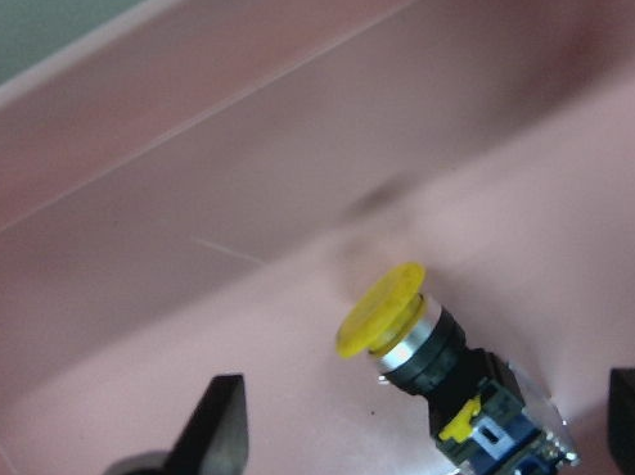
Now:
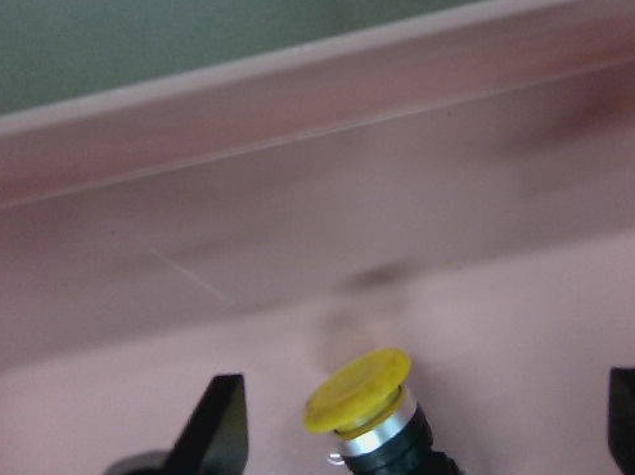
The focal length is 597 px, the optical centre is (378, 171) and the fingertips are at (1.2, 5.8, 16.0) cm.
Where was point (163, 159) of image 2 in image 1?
[139, 139]
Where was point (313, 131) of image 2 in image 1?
[274, 73]
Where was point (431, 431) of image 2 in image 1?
[462, 330]
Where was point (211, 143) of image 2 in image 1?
[174, 110]
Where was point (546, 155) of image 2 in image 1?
[514, 35]
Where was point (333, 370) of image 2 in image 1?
[358, 297]
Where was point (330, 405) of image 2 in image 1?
[356, 328]
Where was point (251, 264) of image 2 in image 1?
[254, 218]
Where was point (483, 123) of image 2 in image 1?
[441, 20]
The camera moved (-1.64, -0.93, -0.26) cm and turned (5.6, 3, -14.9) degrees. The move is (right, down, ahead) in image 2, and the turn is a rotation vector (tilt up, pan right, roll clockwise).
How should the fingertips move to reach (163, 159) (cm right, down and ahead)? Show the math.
In image 1: (139, 139)
Lens distortion: small
Corrected for the turn = (139, 139) rotated by (-5.6, -3, 14.9) degrees = (113, 131)
Shift in x = 113 - 163 = -50 px
Pixels from centre = 113 - 378 = -265 px
Depth = (focal length * move right - pixels from centre * move ahead) / shift = (597 * (-1.64) - (-265) * (-0.26)) / (-50) = (-979.08 - 68.9) / (-50) = -1047.98 / (-50) = 21.0 cm
Right of the camera = (x - centre x) * depth / focal length = (163 - 378) * 21.0 / 597 = -7.6 cm
Down from the camera = (y - centre y) * depth / focal length = (159 - 171) * 21.0 / 597 = -0.4 cm
From the fingertips = (right, down, depth) - fingertips = (-7.6, -0.4, 21.0) - (1.2, 5.8, 16.0) = (-8.8, -6.2, 5.0) cm
Between the fingers? no
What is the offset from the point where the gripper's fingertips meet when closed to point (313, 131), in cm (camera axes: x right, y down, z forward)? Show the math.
In image 1: (274, 73)
Lens distortion: small
Corrected for the turn = (274, 73) rotated by (-5.6, -3, 14.9) degrees = (265, 104)
Shift in x = 265 - 313 = -48 px
Pixels from centre = 265 - 378 = -113 px
Depth = (focal length * move right - pixels from centre * move ahead) / shift = (597 * (-1.64) - (-113) * (-0.26)) / (-48) = (-979.08 - 29.38) / (-48) = -1008.46 / (-48) = 21.0 cm
Right of the camera = (x - centre x) * depth / focal length = (313 - 378) * 21.0 / 597 = -2.3 cm
Down from the camera = (y - centre y) * depth / focal length = (131 - 171) * 21.0 / 597 = -1.4 cm
From the fingertips = (right, down, depth) - fingertips = (-2.3, -1.4, 21.0) - (1.2, 5.8, 16.0) = (-3.5, -7.2, 5.0) cm
Between the fingers? no
